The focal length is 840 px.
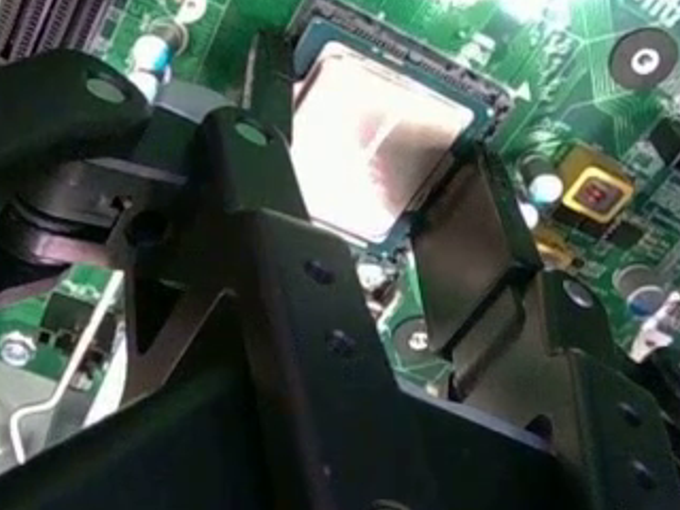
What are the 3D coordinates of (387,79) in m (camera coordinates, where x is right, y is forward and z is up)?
(0.008, 0.146, 0.031)

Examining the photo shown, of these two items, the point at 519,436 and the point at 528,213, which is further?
the point at 528,213

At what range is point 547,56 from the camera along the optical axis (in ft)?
0.492

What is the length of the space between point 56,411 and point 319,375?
5.51 inches

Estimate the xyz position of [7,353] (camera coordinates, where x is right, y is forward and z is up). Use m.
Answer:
(-0.074, 0.185, -0.022)

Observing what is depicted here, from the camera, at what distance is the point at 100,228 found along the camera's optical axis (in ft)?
0.357

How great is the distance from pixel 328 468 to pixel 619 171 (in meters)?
0.112

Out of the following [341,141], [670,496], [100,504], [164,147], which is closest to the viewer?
[100,504]

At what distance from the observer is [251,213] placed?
9.2 cm

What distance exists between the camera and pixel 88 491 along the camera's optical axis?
0.064 m

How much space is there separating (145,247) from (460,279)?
5.3 cm

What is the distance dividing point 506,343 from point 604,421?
0.087 ft

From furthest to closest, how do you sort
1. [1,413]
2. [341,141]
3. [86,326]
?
[1,413] → [86,326] → [341,141]

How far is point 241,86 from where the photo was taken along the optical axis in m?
0.151

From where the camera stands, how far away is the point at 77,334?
181 millimetres

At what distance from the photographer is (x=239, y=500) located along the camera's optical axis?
6.9 cm

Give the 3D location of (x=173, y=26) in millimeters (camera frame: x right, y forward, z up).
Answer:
(-29, 144, 40)

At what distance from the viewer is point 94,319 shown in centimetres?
17.5

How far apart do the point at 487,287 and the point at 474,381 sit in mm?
15

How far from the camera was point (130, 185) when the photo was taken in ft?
0.347

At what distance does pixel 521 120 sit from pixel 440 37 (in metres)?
0.023

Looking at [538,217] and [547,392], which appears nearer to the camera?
[547,392]
